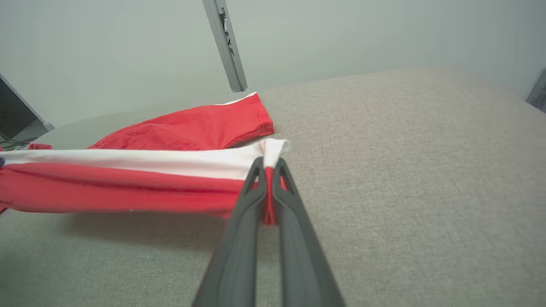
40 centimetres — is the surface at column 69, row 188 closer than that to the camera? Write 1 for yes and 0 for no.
1

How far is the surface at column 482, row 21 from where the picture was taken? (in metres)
0.537

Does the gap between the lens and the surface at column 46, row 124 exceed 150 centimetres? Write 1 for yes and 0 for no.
0

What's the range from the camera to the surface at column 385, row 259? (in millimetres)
161

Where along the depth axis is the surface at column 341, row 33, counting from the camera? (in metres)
0.607

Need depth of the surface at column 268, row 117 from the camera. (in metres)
0.310

